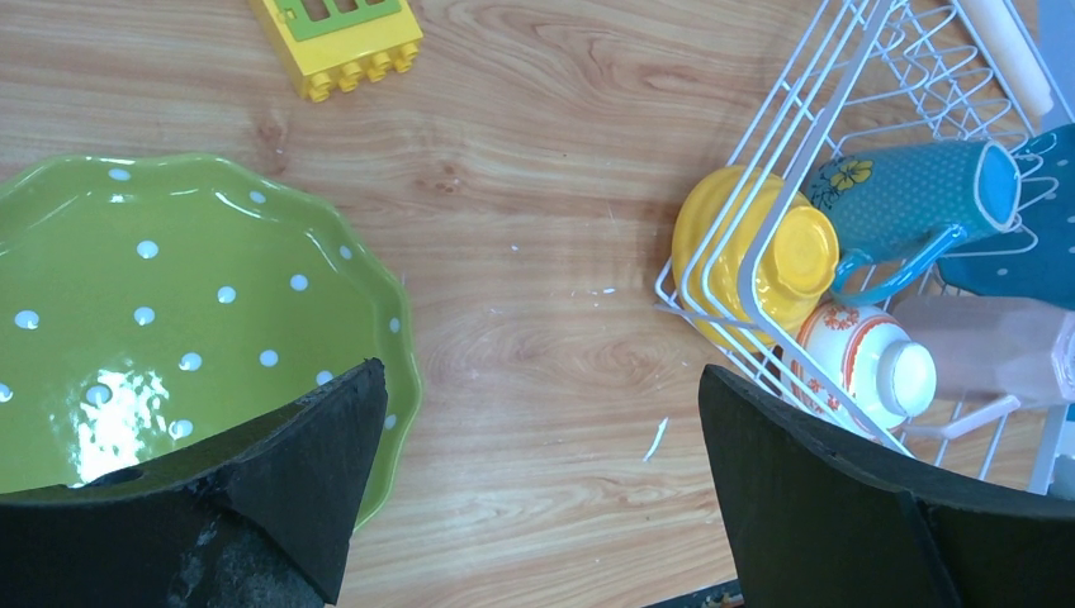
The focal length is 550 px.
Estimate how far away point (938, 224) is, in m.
0.331
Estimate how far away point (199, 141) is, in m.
0.258
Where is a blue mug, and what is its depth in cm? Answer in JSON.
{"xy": [912, 199], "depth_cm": 33.7}
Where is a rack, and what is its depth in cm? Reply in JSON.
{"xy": [905, 41], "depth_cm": 50.2}
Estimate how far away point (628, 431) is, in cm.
36.0
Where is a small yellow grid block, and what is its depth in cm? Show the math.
Position in the image: (353, 53)
Endpoints: (276, 50), (417, 50)
Size in the image = 417 - 276 = 141 px
Real size ≈ 6.6 cm
Distance from the camera = focal length · real size / size in the image = 550 · 6.6 / 141 = 25.7 cm
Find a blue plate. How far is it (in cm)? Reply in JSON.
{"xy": [1032, 275], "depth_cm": 42.5}
